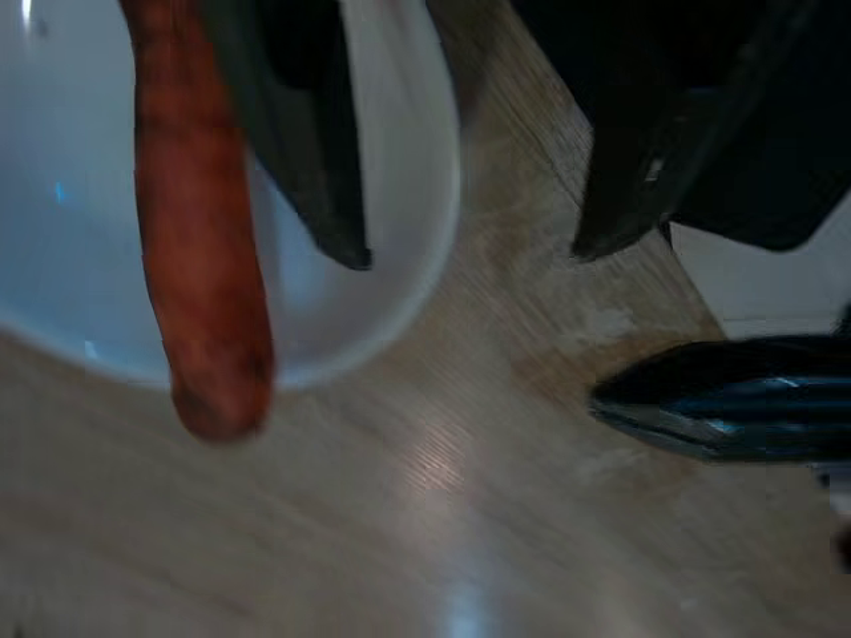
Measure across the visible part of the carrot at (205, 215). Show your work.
True size ≈ 2.6 cm
Edges: (140, 225), (248, 209)
Size in pixels = √((248 - 140)² + (225 - 209)²) = 109 px
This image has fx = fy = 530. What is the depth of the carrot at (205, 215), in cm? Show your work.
Distance from the camera = focal length × true size / size in pixels = 530 × 2.6 / 109 = 12.6 cm
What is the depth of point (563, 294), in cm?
20.2
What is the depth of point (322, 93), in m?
0.07
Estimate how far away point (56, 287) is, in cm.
17.1
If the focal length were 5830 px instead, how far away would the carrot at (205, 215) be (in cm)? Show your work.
Distance from the camera = focal length × true size / size in pixels = 5830 × 2.6 / 109 = 139.1 cm
